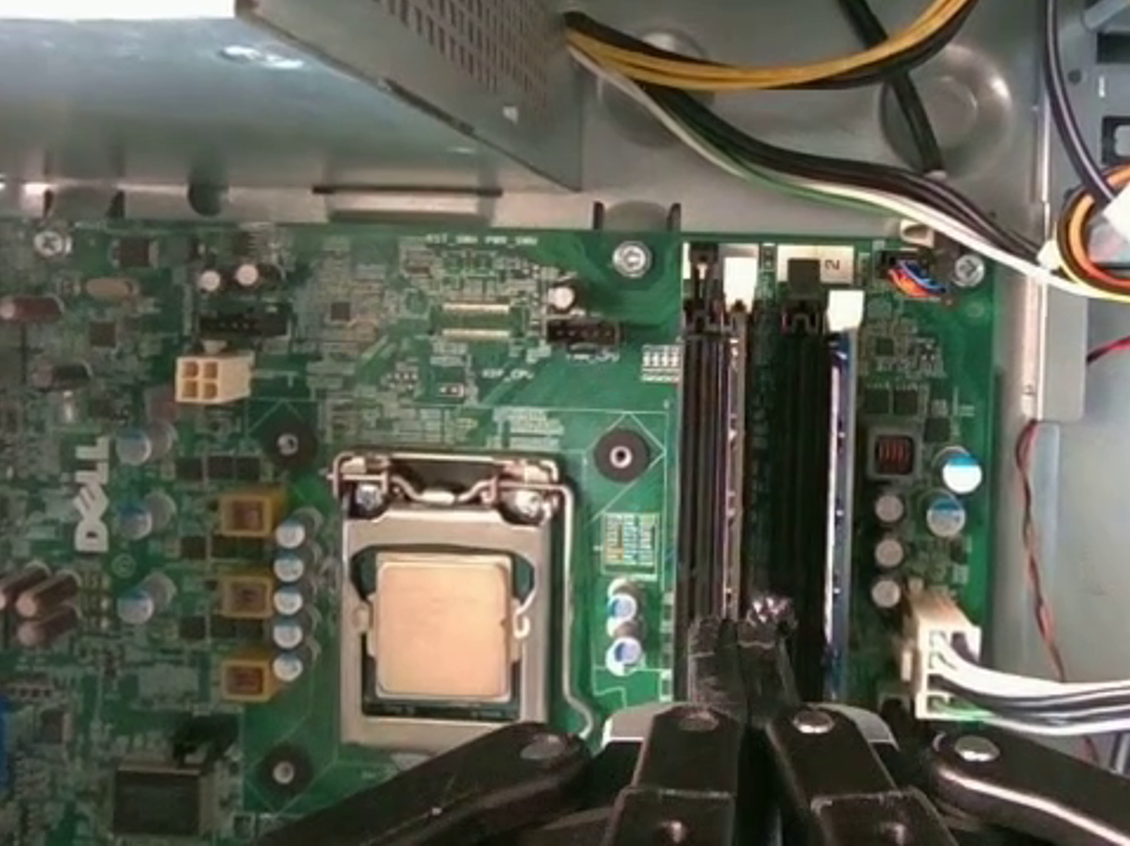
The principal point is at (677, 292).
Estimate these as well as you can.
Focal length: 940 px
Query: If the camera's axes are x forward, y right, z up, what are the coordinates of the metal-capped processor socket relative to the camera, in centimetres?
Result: [20.2, -5.0, -7.1]
